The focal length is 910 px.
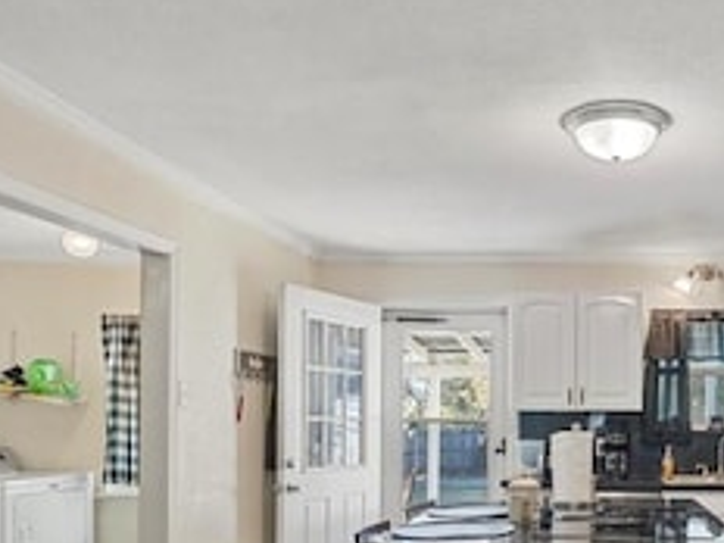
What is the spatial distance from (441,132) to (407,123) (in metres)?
0.15

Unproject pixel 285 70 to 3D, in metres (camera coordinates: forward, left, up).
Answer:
(3.25, 0.20, 0.62)

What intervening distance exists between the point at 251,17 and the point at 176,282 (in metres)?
1.97

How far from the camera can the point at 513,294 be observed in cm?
610

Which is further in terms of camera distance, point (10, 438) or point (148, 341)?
point (10, 438)

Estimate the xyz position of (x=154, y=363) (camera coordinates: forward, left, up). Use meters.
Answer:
(4.50, 0.89, -0.44)

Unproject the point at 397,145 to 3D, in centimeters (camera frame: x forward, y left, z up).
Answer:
(393, -17, 50)

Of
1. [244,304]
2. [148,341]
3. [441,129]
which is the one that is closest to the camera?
[441,129]

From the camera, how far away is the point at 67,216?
387 cm

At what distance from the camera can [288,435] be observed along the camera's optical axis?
5.30 meters

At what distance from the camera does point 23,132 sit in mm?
3635

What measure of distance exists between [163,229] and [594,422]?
2.99 metres

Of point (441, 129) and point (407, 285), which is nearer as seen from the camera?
point (441, 129)

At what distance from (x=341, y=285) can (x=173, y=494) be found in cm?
244

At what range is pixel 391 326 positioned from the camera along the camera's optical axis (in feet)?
21.4

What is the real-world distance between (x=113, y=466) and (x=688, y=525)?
4.72 metres

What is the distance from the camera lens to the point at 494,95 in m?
3.24

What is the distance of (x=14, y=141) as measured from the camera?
358 centimetres

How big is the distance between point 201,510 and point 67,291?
2.73 meters

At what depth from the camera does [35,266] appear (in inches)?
277

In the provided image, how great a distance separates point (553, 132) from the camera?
3577 mm

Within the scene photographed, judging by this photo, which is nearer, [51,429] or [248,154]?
[248,154]

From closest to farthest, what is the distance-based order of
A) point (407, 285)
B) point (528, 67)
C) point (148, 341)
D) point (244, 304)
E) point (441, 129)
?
point (528, 67) < point (441, 129) < point (148, 341) < point (244, 304) < point (407, 285)
